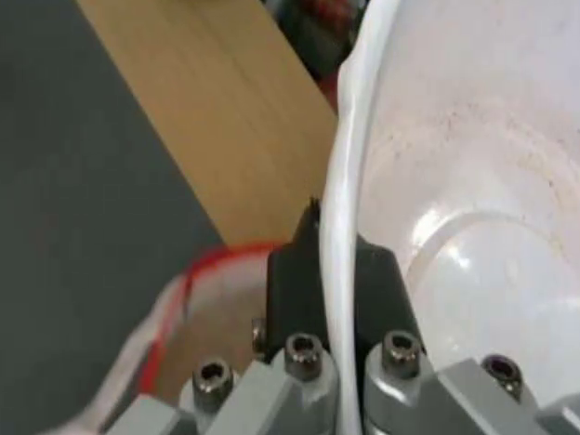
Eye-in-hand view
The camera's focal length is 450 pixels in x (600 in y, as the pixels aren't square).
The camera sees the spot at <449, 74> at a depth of 0.18 m.
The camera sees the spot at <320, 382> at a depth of 0.09 m.
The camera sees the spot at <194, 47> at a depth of 0.60 m.
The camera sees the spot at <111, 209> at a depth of 0.46 m.
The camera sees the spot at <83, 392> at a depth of 0.38 m.
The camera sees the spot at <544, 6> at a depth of 0.18 m.
